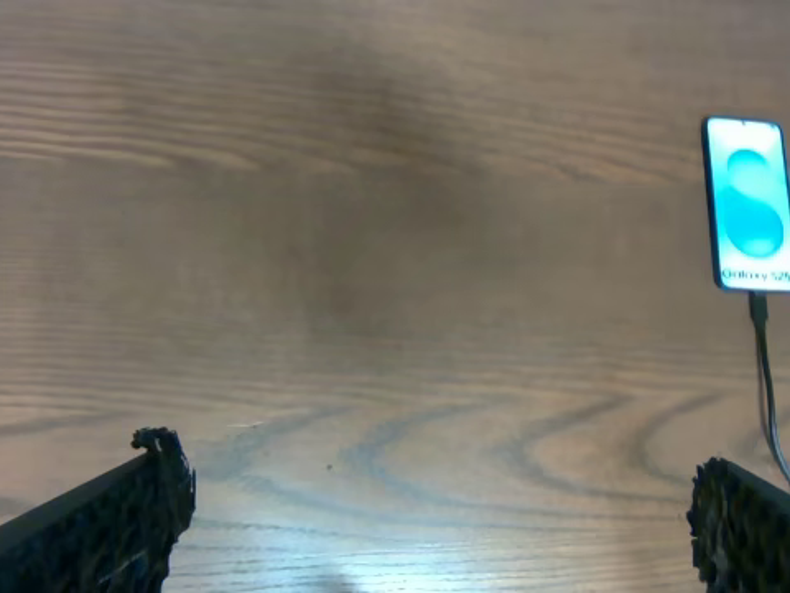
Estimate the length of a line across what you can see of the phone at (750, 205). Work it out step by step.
Actual span ≈ 15.5 cm
Endpoints: (744, 121), (757, 291)
Span in the image = √((757 − 744)² + (291 − 121)²) = 170 px
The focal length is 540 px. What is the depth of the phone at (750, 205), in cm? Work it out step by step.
Distance from the camera = focal length × actual span ÷ span in the image = 540 × 15.5 ÷ 170 = 49.2 cm
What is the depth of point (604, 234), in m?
0.442
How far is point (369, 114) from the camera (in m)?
0.432
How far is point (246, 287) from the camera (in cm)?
39.0
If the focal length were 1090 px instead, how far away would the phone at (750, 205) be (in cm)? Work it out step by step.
Distance from the camera = focal length × actual span ÷ span in the image = 1090 × 15.5 ÷ 170 = 99.4 cm
